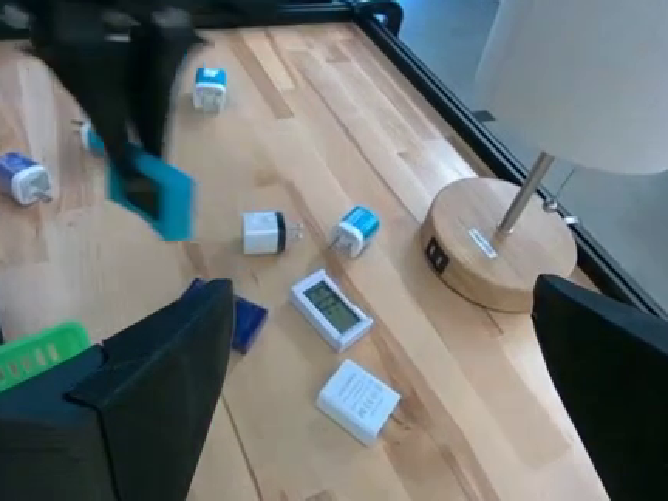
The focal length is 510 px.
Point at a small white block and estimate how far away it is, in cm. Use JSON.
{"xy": [356, 399], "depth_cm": 33.7}
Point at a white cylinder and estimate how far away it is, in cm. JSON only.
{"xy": [637, 28], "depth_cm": 25.7}
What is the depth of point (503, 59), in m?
0.321
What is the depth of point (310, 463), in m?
0.326
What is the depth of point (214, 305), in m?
0.093
